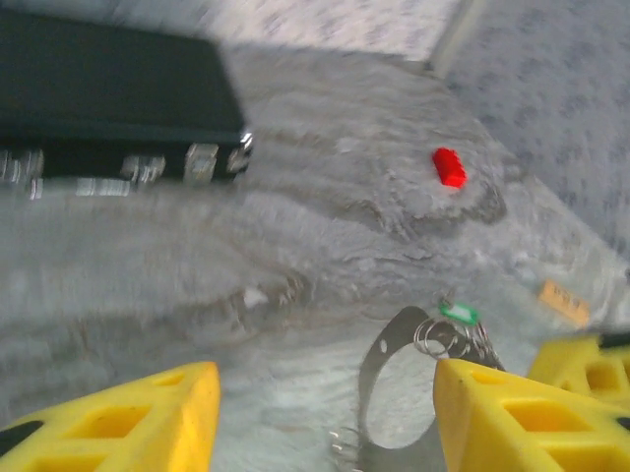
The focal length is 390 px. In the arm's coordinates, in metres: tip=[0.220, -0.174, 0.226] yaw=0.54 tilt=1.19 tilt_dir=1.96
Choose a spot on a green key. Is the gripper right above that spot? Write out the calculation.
Green key: at (459, 312)
Spot straight below the gripper: below the image
Error right in the image ~ 0.233 m
Error up in the image ~ 0.180 m
Image right, in the arm's axes = (cos(yaw), sin(yaw)) = (cos(0.54), sin(0.54)) = (0.858, 0.514)
Image up, in the arm's axes = (-sin(yaw), cos(yaw)) = (-0.514, 0.858)
Move = error right * image right + error up * image up = 0.233 * (0.858, 0.514) + 0.180 * (-0.514, 0.858) = (0.107, 0.274) m
Goal = tip + move = (0.220, -0.174) + (0.107, 0.274) = (0.327, 0.100) m
Length of the move = sqrt(0.107**2 + 0.274**2) = 0.294 m
Lined up (within 0.02 m)? 0.294 >= 0.02, so no
